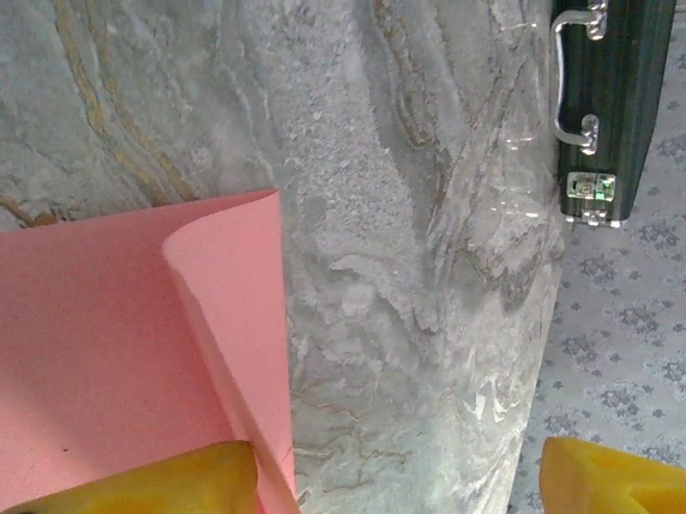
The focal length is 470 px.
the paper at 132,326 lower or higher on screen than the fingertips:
Higher
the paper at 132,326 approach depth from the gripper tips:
2.9 cm
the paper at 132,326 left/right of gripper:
Left
